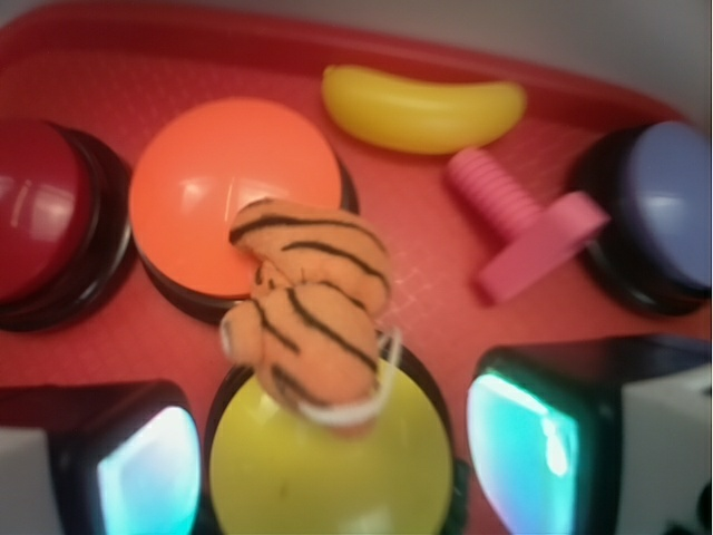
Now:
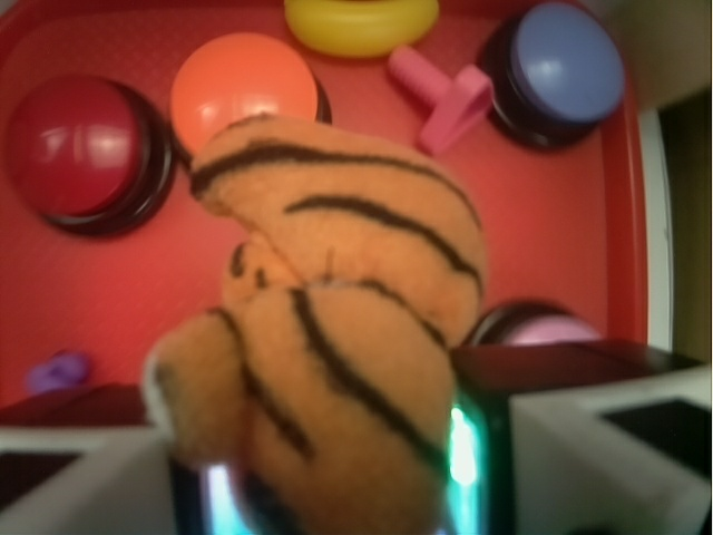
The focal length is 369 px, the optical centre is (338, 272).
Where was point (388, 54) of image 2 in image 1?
[450, 154]
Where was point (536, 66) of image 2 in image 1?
[657, 201]
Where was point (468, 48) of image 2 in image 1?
[556, 162]
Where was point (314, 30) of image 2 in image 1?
[356, 111]
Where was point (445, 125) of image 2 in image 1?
[523, 267]
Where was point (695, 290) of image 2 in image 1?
out of view
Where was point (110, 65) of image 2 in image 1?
[97, 113]
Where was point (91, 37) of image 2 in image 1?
[86, 77]
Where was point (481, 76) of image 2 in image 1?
[592, 208]
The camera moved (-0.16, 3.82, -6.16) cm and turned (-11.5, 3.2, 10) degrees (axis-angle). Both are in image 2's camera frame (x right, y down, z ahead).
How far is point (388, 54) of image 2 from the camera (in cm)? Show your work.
In image 1: (450, 154)
Lens distortion: too large to triangulate
Estimated depth ≈ 20.2 cm
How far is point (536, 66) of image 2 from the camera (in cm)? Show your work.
In image 1: (657, 201)
Lens distortion: too large to triangulate
Estimated depth ≈ 18.5 cm
